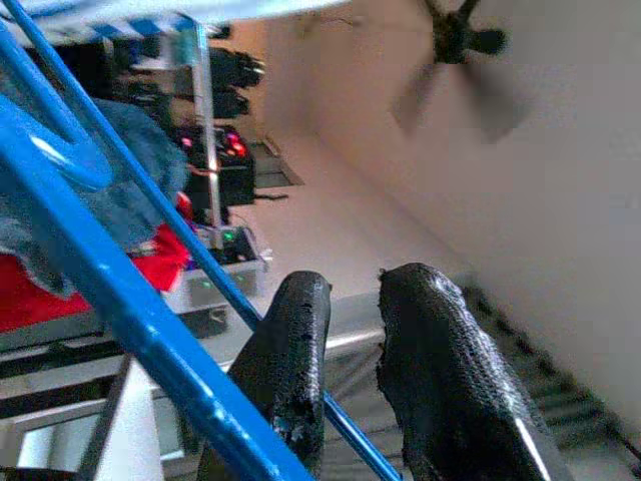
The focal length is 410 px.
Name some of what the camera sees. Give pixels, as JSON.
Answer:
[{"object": "blue bar", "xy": [121, 302]}]

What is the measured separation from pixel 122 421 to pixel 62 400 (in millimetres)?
247

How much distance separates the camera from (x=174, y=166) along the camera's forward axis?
2.974 feet

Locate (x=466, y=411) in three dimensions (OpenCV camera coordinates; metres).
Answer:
(0.021, 0.025, 0.059)

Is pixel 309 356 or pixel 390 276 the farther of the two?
pixel 390 276

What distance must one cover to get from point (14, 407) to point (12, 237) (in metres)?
0.317

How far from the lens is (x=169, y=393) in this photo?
41 mm

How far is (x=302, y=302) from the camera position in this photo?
0.226 feet

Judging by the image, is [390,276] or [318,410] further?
[390,276]

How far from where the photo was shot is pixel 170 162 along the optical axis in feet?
2.972

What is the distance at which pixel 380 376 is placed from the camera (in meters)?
0.082

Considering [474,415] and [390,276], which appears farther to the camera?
[390,276]

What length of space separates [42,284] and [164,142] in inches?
15.27

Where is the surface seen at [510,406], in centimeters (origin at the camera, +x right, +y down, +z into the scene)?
(2.6, 2.3, 5.6)

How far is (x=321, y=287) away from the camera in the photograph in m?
0.075

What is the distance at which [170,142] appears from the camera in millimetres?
929

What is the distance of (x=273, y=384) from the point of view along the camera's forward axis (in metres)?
0.064

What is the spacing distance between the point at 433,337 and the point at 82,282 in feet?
0.175
